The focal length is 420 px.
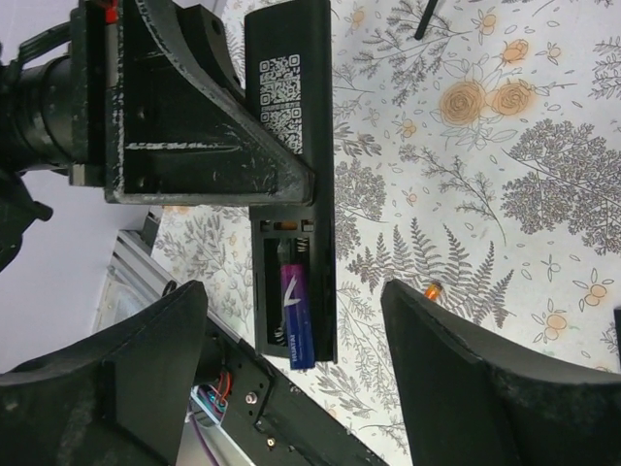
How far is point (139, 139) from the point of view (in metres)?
0.178

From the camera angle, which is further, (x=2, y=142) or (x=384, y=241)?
(x=384, y=241)

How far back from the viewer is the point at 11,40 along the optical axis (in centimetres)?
50.2

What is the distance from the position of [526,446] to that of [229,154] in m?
0.145

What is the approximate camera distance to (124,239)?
0.707 m

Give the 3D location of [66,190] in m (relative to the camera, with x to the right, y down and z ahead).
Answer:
(-0.375, -0.065, 0.629)

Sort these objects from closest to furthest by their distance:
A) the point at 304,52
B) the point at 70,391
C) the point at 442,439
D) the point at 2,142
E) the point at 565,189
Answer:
the point at 70,391 < the point at 442,439 < the point at 304,52 < the point at 2,142 < the point at 565,189

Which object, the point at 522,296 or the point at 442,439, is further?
the point at 522,296

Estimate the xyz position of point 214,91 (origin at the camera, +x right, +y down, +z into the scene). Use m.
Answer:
(-0.039, -0.058, 0.171)

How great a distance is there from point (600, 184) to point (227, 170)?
0.934ft

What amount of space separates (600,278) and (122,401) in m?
0.340

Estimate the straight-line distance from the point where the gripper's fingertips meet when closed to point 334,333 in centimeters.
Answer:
3.9

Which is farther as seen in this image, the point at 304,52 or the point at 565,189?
the point at 565,189

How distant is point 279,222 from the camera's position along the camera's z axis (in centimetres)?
18.2

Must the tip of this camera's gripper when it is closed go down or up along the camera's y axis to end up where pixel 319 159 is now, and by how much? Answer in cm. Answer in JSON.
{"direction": "up", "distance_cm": 5.0}

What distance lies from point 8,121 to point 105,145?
0.075 m

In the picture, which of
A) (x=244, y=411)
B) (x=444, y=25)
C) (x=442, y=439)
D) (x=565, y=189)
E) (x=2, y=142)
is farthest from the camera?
(x=244, y=411)

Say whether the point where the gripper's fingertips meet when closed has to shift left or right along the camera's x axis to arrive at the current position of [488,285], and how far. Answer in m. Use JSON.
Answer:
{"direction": "right", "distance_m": 0.155}

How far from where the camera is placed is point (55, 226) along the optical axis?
25.27 inches

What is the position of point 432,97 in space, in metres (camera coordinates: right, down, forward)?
(0.113, -0.126, 0.394)

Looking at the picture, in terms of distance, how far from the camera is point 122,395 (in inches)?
3.06

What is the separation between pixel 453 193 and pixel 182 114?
270 millimetres

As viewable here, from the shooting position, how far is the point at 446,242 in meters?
0.379

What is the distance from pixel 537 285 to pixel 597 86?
0.155 meters

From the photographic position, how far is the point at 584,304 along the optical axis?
31.6 centimetres

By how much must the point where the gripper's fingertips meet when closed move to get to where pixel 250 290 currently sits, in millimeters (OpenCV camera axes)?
(-69, 52, 373)

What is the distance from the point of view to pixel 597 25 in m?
0.320
